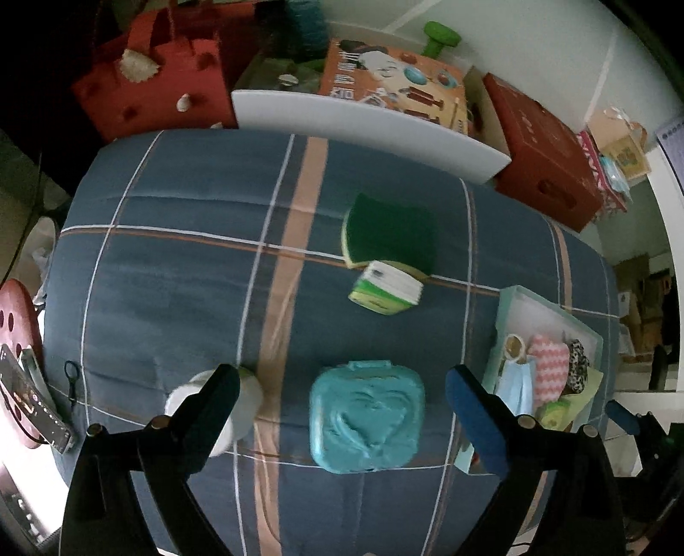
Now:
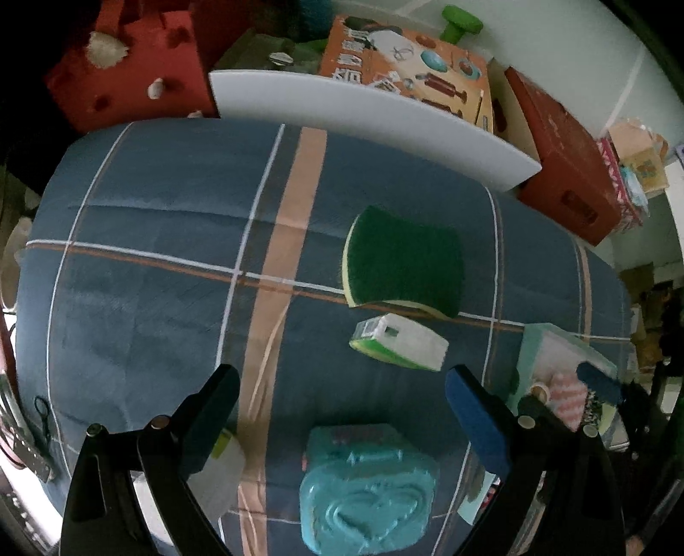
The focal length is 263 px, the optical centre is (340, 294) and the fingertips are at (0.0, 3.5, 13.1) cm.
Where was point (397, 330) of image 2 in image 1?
[382, 273]
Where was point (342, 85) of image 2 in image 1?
[339, 102]
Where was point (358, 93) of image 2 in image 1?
[352, 108]
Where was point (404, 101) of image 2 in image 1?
[389, 113]
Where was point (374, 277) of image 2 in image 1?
[367, 245]
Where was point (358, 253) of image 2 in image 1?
[353, 228]
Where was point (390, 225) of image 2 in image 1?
[378, 207]
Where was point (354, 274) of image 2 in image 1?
[351, 243]
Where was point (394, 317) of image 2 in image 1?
[379, 264]
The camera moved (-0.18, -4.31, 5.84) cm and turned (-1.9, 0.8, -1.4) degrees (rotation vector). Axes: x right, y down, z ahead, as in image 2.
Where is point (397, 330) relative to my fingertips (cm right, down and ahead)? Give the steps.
In image 1: (382, 273)
Lens distortion: small
With the camera's turn undone = (382, 273) rotated by (1.9, -0.8, 1.4) degrees = (379, 265)
Parallax in y = 265 - 330 = -65 px
Pixels from centre = 265 - 294 = -29 px
Depth = (focal length · move down - pixels from centre · move ahead) / parallax = (263 · (-4.31) - (-29) · 5.84) / (-65) = (-1133.53 - (-169.36)) / (-65) = -964.17 / (-65) = 14.8 cm
Right of the camera = (x - centre x) · depth / focal length = (397 - 340) · 14.8 / 263 = 3.2 cm
Down from the camera = (y - centre y) · depth / focal length = (330 - 294) · 14.8 / 263 = 2.0 cm
From the fingertips = (right, down, depth) - fingertips = (3.2, 2.0, 14.8) - (0.0, 3.5, 13.1) = (3.2, -1.5, 1.7) cm
If I closed now, would that point be between the fingertips? no
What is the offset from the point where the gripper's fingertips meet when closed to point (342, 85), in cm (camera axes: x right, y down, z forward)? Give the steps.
In image 1: (339, 102)
Lens distortion: too large to triangulate
Depth ≈ 19.7 cm
Right of the camera ≈ 0.2 cm
Down from the camera ≈ -20.3 cm
From the fingertips = (right, down, depth) - fingertips = (0.2, -20.3, 19.7) - (0.0, 3.5, 13.1) = (0.2, -23.8, 6.6) cm
If I closed now, would that point be between the fingertips? no
